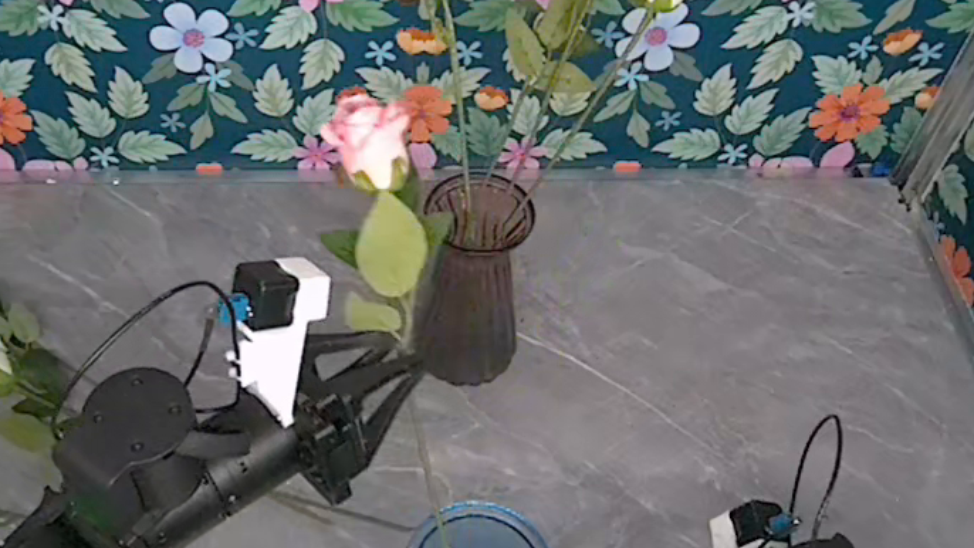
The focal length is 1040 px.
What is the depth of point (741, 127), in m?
1.21
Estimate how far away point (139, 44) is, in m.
1.12
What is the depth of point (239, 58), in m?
1.13
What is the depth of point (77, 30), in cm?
110.4
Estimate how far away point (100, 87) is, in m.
1.16
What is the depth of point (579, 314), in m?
1.10
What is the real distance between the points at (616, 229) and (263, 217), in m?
0.40
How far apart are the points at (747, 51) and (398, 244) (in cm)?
66.2
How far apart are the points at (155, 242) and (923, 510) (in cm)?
81.6
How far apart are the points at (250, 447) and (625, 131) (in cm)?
76.9
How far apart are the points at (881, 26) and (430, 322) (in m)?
0.59
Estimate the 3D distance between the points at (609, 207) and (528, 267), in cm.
13.6
